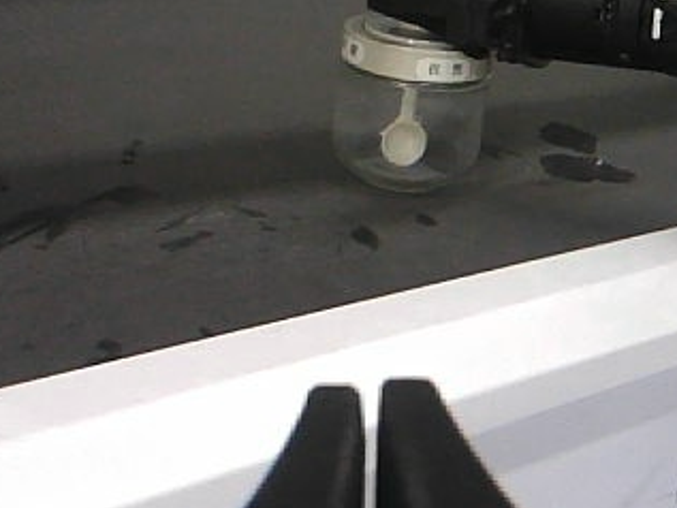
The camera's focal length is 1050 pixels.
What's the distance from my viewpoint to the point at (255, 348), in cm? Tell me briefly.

The distance from the camera to the point at (255, 348) is 37 cm.

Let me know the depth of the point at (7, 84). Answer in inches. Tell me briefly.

From the lens, the point at (7, 84) is about 26 in away.

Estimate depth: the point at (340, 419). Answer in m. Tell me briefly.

The camera is separated from the point at (340, 419) by 0.10 m.

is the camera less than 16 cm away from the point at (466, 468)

yes

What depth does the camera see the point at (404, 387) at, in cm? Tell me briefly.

Looking through the camera, the point at (404, 387) is about 12 cm away.

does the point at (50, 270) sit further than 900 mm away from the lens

no

